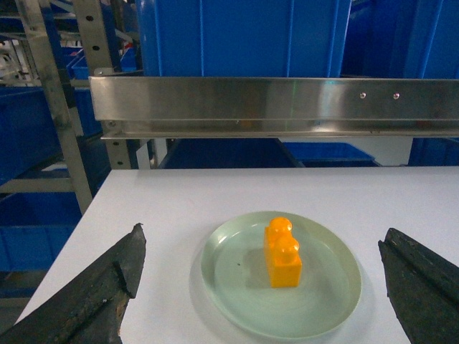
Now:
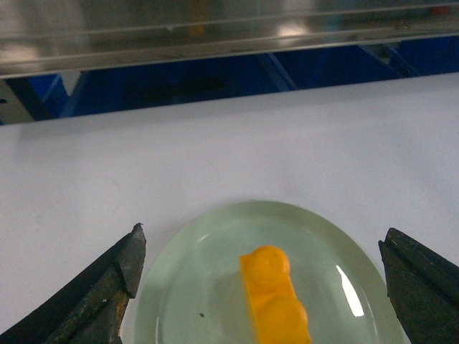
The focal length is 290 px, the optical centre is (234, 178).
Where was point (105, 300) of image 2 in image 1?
on the gripper
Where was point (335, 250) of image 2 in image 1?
[325, 244]
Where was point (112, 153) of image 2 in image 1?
[190, 188]
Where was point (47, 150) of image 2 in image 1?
[151, 183]
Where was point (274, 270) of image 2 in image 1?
[283, 226]
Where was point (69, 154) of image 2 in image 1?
[165, 186]
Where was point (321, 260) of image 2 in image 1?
[316, 249]
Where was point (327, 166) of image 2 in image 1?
[327, 207]
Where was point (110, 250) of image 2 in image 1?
on the gripper
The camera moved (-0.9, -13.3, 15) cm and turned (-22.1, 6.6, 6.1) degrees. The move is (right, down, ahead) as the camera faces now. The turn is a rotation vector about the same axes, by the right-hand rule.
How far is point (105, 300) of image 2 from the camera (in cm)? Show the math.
Match in image 1: it moves with the camera, so can't triangulate
Depth ≈ 7.7 cm
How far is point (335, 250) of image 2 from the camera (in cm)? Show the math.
Match in image 1: (325, 244)
Lens distortion: small
With the camera's turn undone = (325, 244) rotated by (22.1, -6.6, -6.1) degrees = (289, 122)
Shift in y = 122 - 250 = -128 px
Pixels from centre = 122 - 178 = -56 px
Depth = (focal length · move down - pixels from centre · move ahead) / shift = (290 · (-13.3) - (-56) · 15) / (-128) = (-3857 - (-840)) / (-128) = -3017 / (-128) = 23.6 cm
